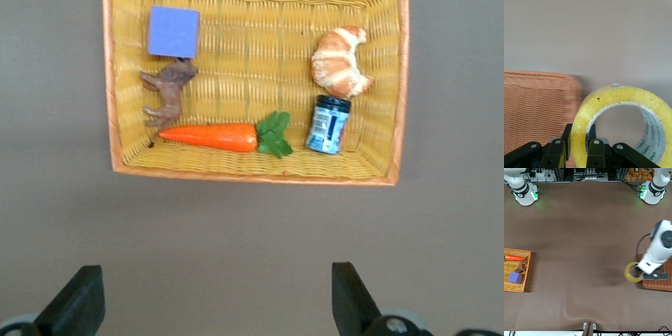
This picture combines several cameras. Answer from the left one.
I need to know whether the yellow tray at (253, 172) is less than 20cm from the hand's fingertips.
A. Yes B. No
B. No
